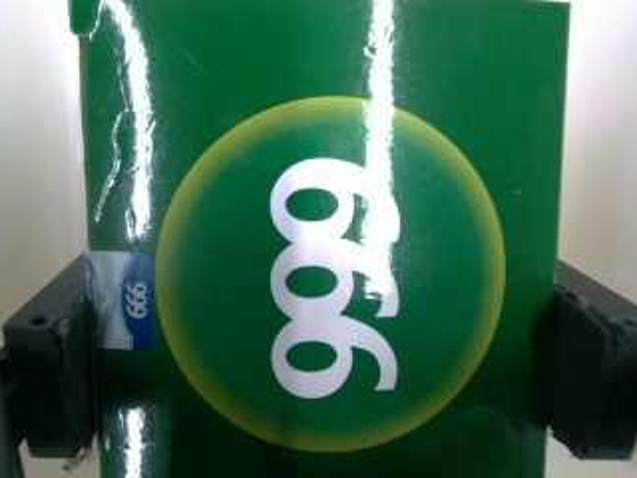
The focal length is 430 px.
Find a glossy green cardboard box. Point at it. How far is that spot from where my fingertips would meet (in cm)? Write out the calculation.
Where the fingertips would meet: at (307, 264), depth ≈ 11.2 cm
Glossy green cardboard box: at (323, 134), depth ≈ 6.9 cm
Ahead = object depth - fingertip depth = 6.9 - 11.2 = -4.3 cm
Right of the fingertips ≈ -0.1 cm
Down from the fingertips ≈ -2.3 cm
Total distance = sqrt(ahead^2 + right^2 + down^2) = sqrt((-4.3)^2 + (-0.1)^2 + (-2.3)^2) = 4.9 cm
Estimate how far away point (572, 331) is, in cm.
7.2
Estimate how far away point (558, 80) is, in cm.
6.9
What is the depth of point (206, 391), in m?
0.07
